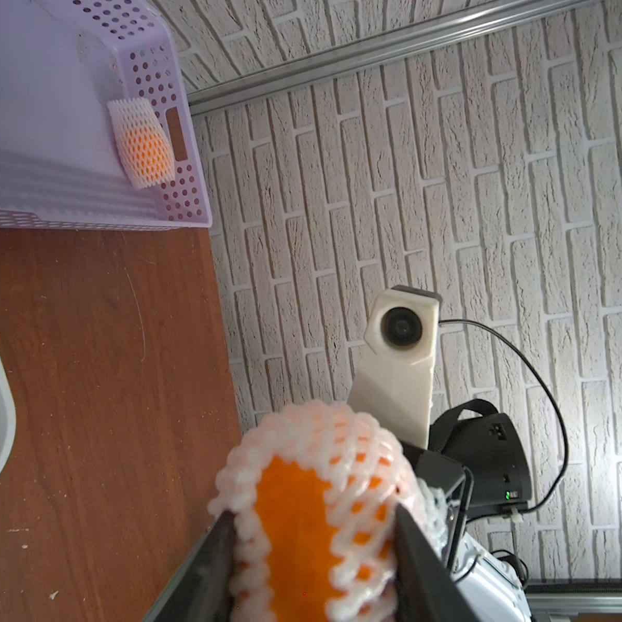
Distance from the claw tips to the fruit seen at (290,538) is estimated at 18mm.
